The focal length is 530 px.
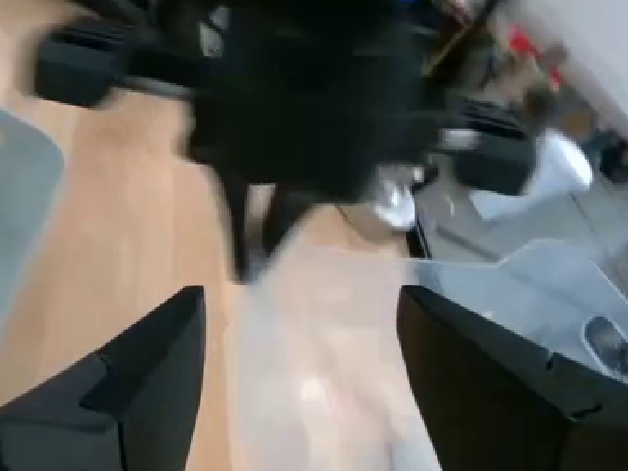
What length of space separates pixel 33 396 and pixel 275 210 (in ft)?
0.51

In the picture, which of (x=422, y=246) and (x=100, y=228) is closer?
(x=100, y=228)

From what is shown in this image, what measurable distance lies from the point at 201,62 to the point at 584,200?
496.4 cm

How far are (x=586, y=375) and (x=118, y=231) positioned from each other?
364 mm

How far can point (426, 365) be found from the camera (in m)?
0.10

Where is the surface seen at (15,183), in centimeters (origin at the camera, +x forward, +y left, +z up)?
(29.4, 17.6, 3.0)

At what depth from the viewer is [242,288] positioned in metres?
0.45

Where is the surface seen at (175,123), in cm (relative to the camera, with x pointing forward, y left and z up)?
(50.0, 13.4, 10.8)

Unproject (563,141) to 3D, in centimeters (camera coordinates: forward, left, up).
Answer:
(306.4, -135.3, 52.0)

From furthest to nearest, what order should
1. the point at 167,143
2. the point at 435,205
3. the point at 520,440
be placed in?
the point at 435,205 → the point at 167,143 → the point at 520,440

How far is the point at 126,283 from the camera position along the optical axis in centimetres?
37.1

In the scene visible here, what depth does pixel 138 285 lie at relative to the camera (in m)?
0.38

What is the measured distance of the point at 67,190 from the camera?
373mm

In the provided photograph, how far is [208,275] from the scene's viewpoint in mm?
431

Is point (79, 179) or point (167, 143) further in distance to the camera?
point (167, 143)

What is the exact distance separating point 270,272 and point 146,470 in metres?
0.42

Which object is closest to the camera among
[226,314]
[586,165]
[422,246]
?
[226,314]

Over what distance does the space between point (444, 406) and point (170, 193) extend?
390 millimetres

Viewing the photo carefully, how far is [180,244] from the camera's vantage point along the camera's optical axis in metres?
0.42

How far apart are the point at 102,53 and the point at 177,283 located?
0.864 ft

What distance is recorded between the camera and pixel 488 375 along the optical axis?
0.253ft

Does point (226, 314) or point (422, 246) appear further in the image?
point (422, 246)

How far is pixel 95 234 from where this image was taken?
37.1cm
